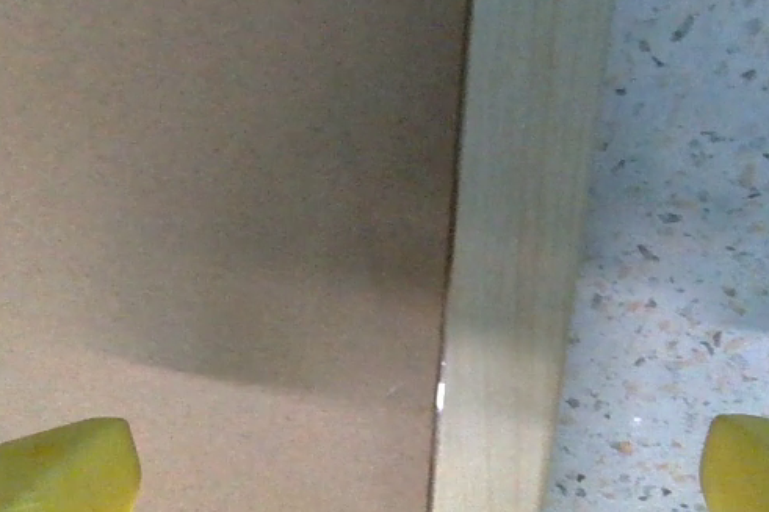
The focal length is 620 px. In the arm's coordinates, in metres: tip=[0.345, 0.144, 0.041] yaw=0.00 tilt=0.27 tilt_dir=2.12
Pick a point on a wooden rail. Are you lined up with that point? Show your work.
Wooden rail: at (531, 230)
Where the gripper would land: (433, 379)
Offset right in the image ≈ 0.018 m
Offset up in the image ≈ 0.028 m
Image right, in the arm's axes = (cos(yaw), sin(yaw)) = (cos(0.00), sin(0.00)) = (1.000, 0.000)
Image up, in the arm's axes = (-sin(yaw), cos(yaw)) = (0.000, 1.000)
Move = offset right * image right + offset up * image up = 0.018 * (1.000, 0.000) + 0.028 * (0.000, 1.000) = (0.018, 0.028) m
Target = tip + move = (0.345, 0.144) + (0.018, 0.028) = (0.363, 0.172) m
Length of the move = sqrt(0.018^2 + 0.028^2) = 0.033 m
Lined up (within 0.02 m)? 0.033 >= 0.02, so no
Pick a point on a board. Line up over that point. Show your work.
Board: at (187, 154)
Where the gripper would land: (433, 379)
Offset right in the image ≈ -0.049 m
Offset up in the image ≈ 0.041 m
Image right, in the arm's axes = (cos(yaw), sin(yaw)) = (cos(0.00), sin(0.00)) = (1.000, 0.000)
Image up, in the arm's axes = (-sin(yaw), cos(yaw)) = (0.000, 1.000)
Move = offset right * image right + offset up * image up = -0.049 * (1.000, 0.000) + 0.041 * (0.000, 1.000) = (-0.049, 0.041) m
Target = tip + move = (0.345, 0.144) + (-0.049, 0.041) = (0.296, 0.185) m
Length of the move = sqrt((-0.049)^2 + 0.041^2) = 0.064 m
Lined up before moving (within 0.02 m)? 0.064 >= 0.02, so no
